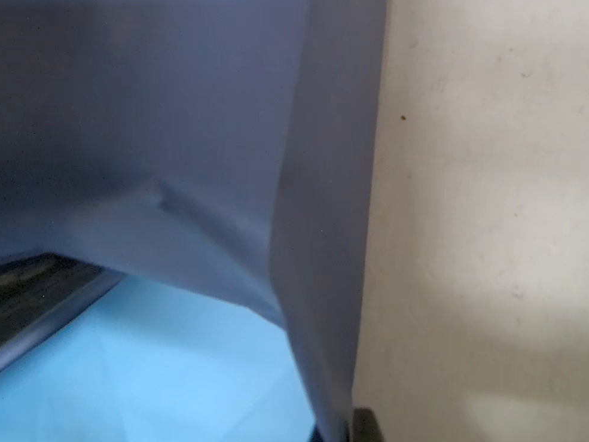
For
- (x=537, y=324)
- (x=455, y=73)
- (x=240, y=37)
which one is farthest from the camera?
(x=455, y=73)

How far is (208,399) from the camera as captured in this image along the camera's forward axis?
13.6 centimetres

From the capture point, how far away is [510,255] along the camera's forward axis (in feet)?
0.36

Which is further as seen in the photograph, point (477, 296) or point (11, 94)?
point (477, 296)

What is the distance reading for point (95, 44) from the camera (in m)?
0.08

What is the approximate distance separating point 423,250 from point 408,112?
0.145 feet

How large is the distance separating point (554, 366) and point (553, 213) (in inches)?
1.53

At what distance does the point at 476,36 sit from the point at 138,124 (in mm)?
111

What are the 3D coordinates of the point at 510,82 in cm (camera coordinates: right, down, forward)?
(6.9, -4.1, 11.8)

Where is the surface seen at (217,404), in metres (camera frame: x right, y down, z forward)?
(-0.023, 0.055, 0.135)

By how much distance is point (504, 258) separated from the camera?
0.358 feet

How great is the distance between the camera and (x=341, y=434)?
3.17 inches

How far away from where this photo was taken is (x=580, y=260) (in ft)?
0.33

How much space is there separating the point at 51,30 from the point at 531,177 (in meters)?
0.12

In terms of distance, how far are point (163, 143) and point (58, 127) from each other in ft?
0.08

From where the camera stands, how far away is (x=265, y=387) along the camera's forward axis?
0.13 m

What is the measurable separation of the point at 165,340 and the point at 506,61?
143 millimetres

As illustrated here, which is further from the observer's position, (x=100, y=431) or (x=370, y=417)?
(x=100, y=431)

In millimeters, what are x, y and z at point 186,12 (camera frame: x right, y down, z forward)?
(-20, -37, 78)

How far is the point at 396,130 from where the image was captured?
0.13 metres

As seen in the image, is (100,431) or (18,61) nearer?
(18,61)

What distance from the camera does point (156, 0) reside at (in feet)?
0.27

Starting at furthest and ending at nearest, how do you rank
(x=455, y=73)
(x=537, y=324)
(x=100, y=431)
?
(x=100, y=431), (x=455, y=73), (x=537, y=324)
